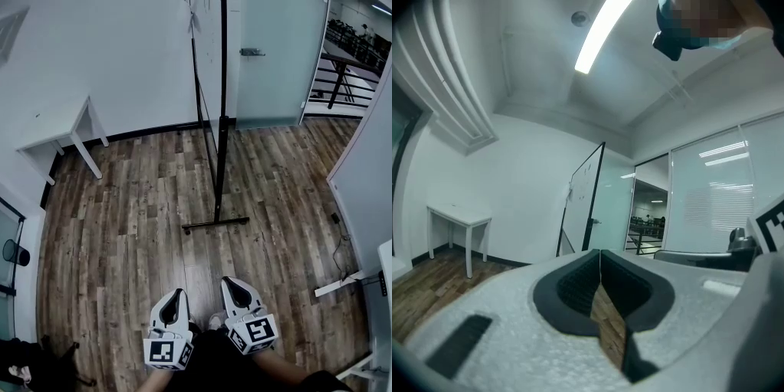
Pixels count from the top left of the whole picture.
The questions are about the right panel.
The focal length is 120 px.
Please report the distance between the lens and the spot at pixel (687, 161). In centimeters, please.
132.3 cm
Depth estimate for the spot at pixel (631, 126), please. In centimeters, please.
267.0 cm
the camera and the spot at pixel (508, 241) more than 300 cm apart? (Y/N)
N
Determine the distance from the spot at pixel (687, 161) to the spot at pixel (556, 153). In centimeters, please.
215.1 cm
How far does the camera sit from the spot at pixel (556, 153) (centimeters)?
198.3 cm
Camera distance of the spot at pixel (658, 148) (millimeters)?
1973 mm
